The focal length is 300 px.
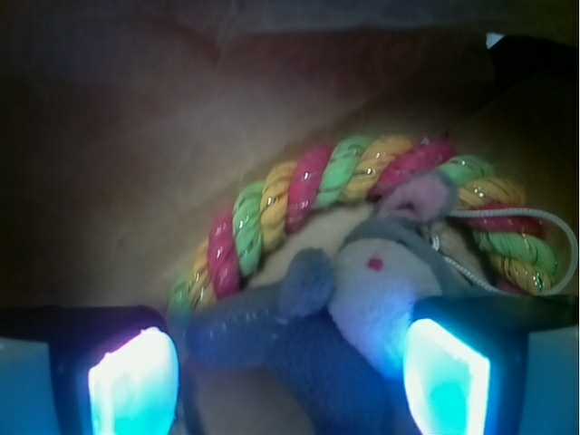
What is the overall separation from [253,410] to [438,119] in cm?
11.1

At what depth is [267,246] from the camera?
0.288 feet

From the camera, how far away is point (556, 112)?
90 millimetres

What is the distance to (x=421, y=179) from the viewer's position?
3.13 inches

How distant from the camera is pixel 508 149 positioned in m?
0.10

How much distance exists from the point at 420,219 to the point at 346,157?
0.089ft

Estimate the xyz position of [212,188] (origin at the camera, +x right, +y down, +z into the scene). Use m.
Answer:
(-0.020, -0.010, 0.093)

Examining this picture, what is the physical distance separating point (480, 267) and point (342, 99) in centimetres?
6.9

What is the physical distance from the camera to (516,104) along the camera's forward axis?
95 millimetres

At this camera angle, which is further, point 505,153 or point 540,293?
point 505,153

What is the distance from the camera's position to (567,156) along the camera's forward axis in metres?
0.09

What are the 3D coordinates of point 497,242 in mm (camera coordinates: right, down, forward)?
(61, 6, 79)

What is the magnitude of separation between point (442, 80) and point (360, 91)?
0.095 feet

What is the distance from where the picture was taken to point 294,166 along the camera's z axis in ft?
0.28

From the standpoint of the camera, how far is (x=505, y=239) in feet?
0.26

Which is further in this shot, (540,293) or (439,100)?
(439,100)

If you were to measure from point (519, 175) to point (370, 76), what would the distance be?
6.0cm

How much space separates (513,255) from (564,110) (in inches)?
2.27

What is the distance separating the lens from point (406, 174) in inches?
3.21

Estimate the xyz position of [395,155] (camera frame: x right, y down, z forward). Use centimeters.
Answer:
(3.3, -1.9, 8.3)
